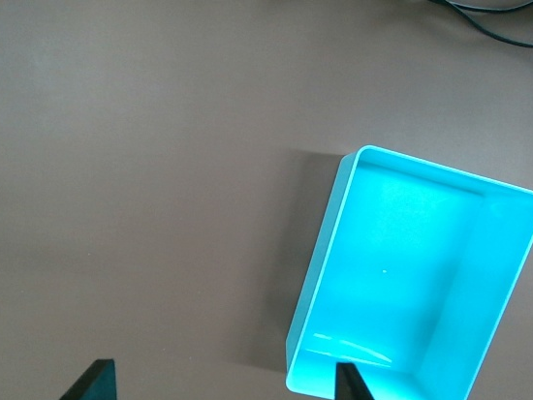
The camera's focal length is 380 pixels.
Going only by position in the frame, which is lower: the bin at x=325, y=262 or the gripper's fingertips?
The gripper's fingertips
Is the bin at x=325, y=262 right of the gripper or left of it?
Right
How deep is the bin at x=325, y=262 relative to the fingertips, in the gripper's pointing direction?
Roughly 11.3 inches
